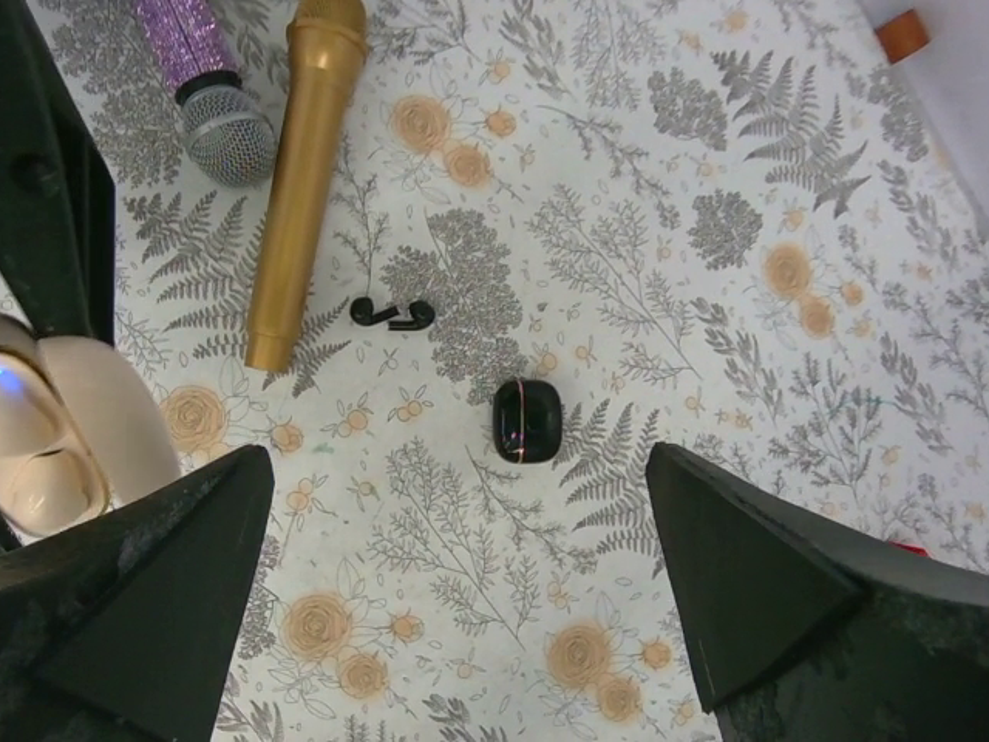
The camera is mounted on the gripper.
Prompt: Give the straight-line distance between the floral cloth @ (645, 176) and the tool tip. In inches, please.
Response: 15.2 inches.

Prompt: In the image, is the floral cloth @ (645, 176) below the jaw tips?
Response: No.

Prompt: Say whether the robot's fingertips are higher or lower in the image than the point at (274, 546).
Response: Higher.

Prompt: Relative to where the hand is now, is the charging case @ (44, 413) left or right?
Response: Left.

